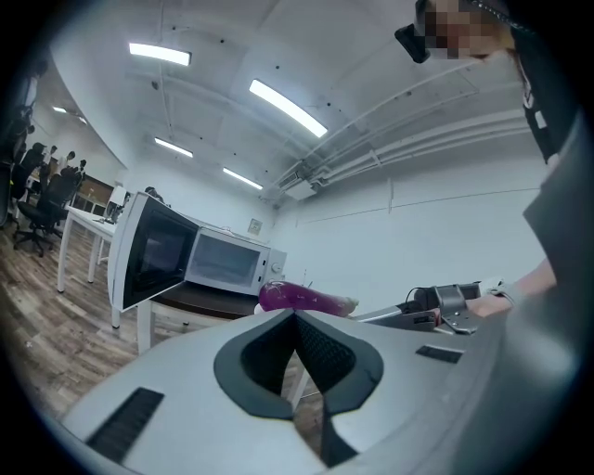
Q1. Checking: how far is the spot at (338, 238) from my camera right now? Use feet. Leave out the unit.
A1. 8.4

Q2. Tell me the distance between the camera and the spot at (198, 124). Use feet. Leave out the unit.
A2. 7.7

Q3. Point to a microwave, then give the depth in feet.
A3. (228, 262), 1.9 ft

